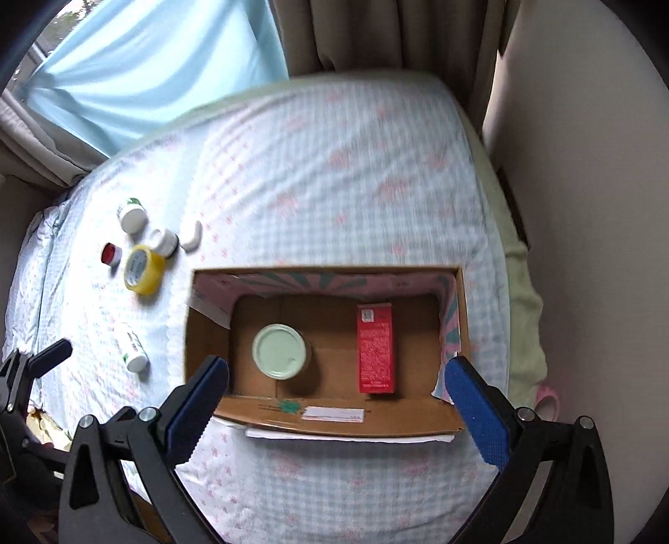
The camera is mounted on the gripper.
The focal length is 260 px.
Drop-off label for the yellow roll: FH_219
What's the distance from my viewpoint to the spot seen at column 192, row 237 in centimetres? 40.9 centimeters.
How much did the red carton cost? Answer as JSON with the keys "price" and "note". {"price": null, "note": "can't tell the price from the photo"}
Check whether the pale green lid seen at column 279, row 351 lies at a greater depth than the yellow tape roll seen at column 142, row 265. No.
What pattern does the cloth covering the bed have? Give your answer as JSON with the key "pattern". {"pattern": "pale blue and white checks with small pink floral motifs"}
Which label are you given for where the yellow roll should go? FH_219
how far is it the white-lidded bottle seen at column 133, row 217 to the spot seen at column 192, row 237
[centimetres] 20.5 centimeters.
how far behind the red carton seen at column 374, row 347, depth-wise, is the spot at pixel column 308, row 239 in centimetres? 9.3 centimeters.
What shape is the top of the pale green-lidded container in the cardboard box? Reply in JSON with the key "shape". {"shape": "round"}
